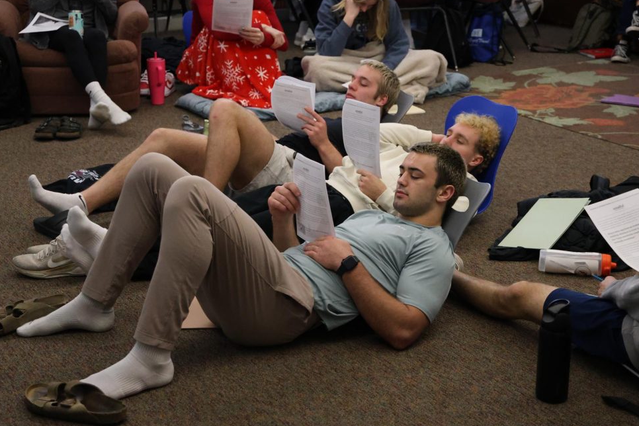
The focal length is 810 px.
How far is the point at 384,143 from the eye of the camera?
10.3 ft

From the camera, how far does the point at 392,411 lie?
6.62ft

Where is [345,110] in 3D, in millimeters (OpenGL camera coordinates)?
(92, 361, -2828)

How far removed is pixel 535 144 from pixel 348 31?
4.34 feet

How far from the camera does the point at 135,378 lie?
78.9 inches

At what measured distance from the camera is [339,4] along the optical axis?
486cm

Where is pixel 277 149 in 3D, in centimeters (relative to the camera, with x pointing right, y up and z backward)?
(-16, 24, -300)

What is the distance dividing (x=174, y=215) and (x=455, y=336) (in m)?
0.96

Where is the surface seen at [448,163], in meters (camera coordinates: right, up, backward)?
(0.38, 0.15, -2.35)

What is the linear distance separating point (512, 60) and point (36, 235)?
463 cm

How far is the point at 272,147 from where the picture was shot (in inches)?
118

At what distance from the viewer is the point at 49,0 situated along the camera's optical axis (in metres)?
4.61

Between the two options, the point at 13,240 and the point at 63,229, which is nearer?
the point at 63,229

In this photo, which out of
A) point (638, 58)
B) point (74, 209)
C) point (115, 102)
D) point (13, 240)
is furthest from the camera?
point (638, 58)

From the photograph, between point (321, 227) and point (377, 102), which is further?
point (377, 102)

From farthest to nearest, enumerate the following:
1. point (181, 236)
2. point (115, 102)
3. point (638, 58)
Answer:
point (638, 58) → point (115, 102) → point (181, 236)

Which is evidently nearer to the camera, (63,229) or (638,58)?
(63,229)

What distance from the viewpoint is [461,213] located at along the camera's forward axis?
7.97ft

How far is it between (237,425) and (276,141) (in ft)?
4.77

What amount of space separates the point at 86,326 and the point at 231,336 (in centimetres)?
43

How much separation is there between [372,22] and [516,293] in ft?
9.55

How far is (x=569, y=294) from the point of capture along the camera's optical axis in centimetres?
226

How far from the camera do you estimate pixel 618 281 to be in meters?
2.17
